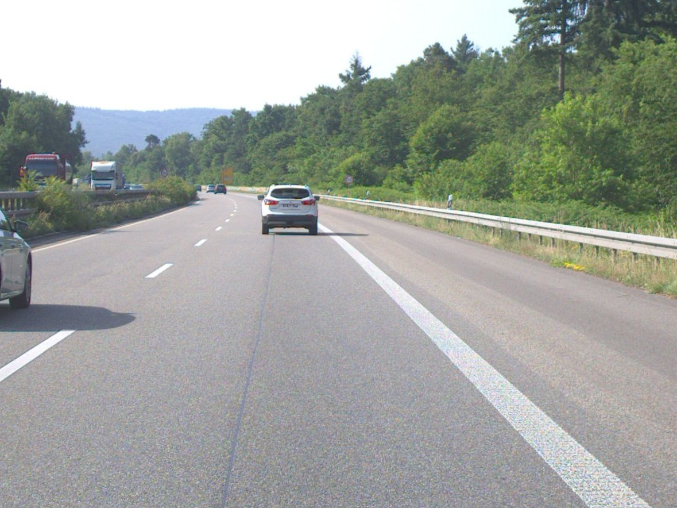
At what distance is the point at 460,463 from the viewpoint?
11124 millimetres

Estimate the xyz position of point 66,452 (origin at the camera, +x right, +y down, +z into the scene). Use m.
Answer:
(-1.59, 1.15, 11.48)

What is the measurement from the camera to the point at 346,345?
1913 cm

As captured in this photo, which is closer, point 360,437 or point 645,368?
point 360,437

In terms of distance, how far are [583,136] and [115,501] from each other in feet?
209

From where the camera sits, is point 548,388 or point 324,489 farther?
point 548,388

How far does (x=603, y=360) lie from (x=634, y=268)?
50.9 ft

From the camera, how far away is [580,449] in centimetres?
1184

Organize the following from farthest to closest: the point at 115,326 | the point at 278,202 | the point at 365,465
the point at 278,202 > the point at 115,326 > the point at 365,465

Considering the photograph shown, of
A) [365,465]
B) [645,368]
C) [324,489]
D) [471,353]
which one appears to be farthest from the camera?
[471,353]

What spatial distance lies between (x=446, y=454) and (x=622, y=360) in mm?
6601

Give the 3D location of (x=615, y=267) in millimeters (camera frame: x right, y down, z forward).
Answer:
(4922, 234, 34967)

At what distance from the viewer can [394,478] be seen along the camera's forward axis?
1047 cm

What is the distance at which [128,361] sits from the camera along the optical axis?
56.6ft

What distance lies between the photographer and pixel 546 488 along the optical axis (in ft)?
33.7

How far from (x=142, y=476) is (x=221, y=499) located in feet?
2.87

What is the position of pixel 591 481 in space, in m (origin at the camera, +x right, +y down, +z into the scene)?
(1.34, 1.20, 10.53)

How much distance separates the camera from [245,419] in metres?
13.1

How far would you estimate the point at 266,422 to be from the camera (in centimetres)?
1299

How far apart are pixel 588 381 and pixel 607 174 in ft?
184

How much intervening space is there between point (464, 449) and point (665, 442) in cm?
132

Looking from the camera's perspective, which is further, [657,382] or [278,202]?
[278,202]

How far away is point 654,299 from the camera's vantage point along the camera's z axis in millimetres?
27737
